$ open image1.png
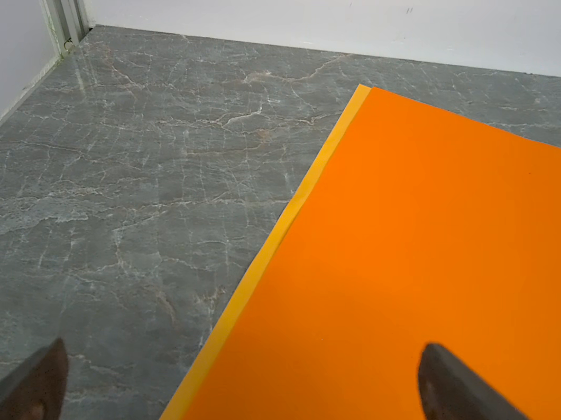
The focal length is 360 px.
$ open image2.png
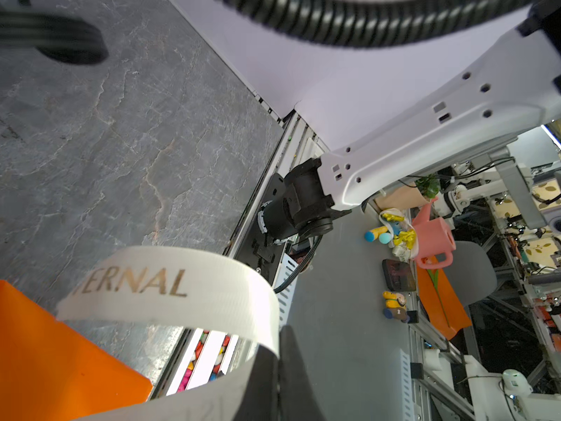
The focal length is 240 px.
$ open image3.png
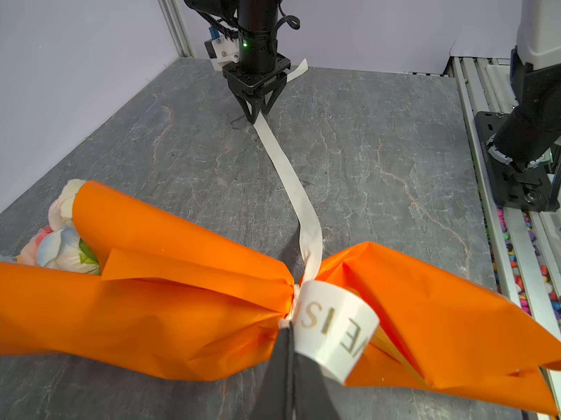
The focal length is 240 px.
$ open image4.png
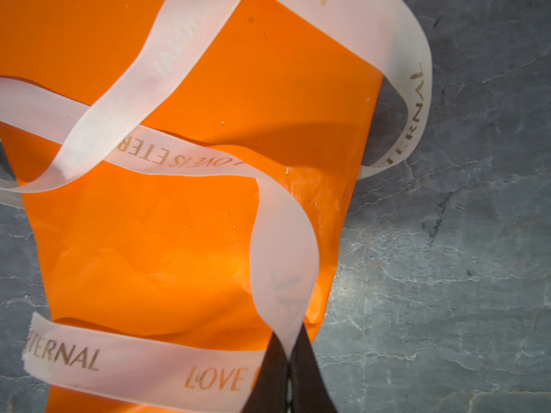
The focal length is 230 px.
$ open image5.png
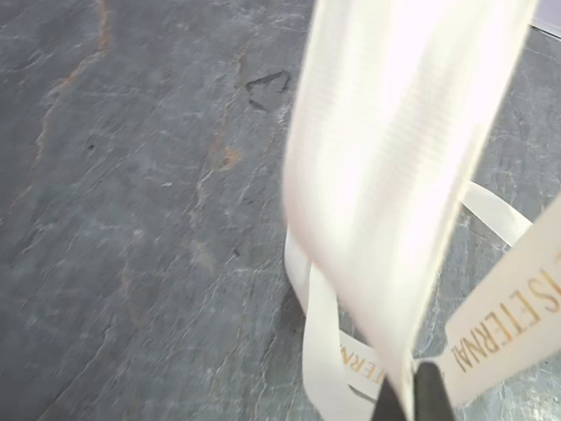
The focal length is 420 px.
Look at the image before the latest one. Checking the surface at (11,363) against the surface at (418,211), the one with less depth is the surface at (418,211).
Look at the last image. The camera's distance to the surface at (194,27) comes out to 425 mm.
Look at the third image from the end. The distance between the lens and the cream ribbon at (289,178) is 374 mm.
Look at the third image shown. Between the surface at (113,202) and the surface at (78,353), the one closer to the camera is the surface at (78,353).
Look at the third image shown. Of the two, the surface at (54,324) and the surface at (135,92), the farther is the surface at (135,92).
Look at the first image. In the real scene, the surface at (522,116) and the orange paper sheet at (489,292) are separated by 202 mm, point to point.
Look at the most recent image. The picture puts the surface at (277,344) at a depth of 298 mm.
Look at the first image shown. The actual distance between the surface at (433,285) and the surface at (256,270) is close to 105 mm.
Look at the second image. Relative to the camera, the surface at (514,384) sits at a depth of 641 mm.
